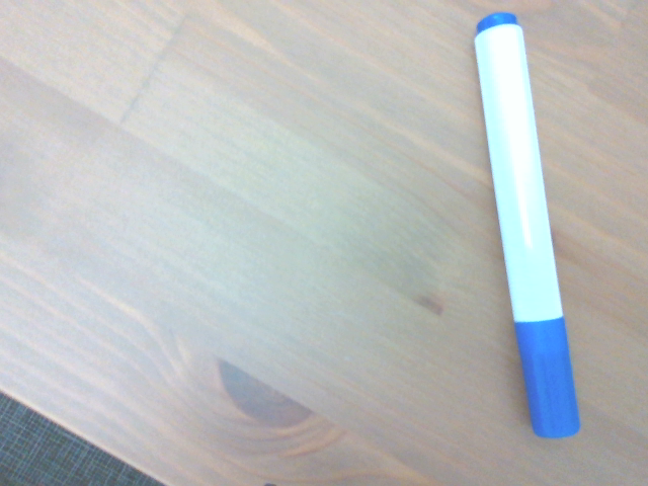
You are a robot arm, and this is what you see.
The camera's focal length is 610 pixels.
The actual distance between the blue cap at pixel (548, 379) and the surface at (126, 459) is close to 13.0 centimeters.
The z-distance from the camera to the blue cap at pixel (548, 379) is 18.7 centimeters.
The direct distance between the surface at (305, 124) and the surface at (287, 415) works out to 9.4 centimeters.
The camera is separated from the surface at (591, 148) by 20.9 centimeters.
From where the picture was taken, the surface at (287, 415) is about 19.4 centimeters away.
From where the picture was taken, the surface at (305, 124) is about 20.1 centimeters away.
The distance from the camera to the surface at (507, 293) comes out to 20.2 centimeters.
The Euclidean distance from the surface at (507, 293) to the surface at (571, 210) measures 3.6 centimeters.
